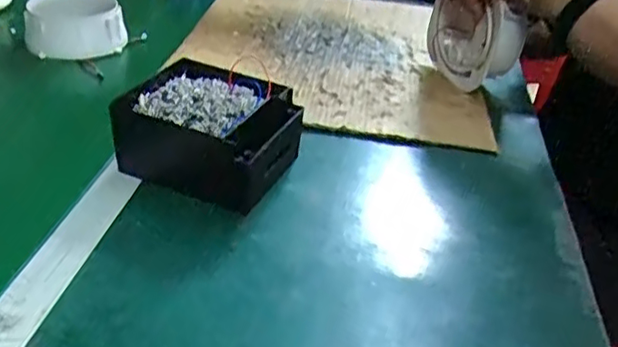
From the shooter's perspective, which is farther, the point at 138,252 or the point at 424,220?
the point at 424,220

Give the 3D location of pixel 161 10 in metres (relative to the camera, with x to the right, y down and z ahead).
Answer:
(-0.296, -0.327, 1.204)

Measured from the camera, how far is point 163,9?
1203 millimetres

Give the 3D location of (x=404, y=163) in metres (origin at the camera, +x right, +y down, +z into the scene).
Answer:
(0.104, -0.011, 0.650)

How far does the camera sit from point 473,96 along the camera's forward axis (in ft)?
2.733

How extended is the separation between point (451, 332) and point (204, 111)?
0.286 m

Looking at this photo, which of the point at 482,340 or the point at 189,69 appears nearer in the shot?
the point at 482,340

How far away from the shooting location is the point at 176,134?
0.537 m

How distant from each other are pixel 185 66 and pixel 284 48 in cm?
29.7

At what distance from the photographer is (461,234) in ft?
1.778

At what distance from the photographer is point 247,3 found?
105.7cm

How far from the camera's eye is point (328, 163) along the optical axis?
0.635 m

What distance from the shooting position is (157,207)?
0.543m

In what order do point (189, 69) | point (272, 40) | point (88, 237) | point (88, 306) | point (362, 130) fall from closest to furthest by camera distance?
point (88, 306) < point (88, 237) < point (189, 69) < point (362, 130) < point (272, 40)

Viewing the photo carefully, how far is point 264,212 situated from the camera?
0.537m

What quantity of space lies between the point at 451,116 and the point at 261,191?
0.286 m

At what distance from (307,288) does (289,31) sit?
605mm

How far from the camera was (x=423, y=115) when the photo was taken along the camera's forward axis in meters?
0.735

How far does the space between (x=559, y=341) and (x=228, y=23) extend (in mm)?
699

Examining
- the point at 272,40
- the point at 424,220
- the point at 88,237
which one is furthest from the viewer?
the point at 272,40

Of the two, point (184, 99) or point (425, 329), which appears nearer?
point (425, 329)

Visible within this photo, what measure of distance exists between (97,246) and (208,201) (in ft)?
0.348

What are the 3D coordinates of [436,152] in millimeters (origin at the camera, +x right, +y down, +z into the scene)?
(141, -24, 661)
